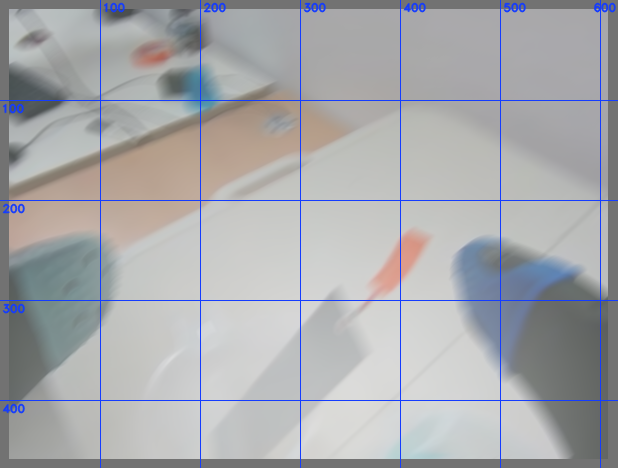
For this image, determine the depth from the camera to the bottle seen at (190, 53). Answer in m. Approximately 0.892 meters
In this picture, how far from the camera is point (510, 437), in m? Approximately 0.214 meters
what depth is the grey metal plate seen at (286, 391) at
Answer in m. Approximately 0.231 meters
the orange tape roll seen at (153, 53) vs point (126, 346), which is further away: The orange tape roll seen at (153, 53)
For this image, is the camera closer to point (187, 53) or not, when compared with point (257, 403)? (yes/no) No
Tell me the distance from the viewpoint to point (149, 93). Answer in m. Approximately 1.025 meters
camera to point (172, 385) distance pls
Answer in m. Approximately 0.246 meters
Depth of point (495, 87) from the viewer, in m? Approximately 0.627 meters
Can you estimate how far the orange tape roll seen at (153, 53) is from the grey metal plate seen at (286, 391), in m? Approximately 1.163 meters
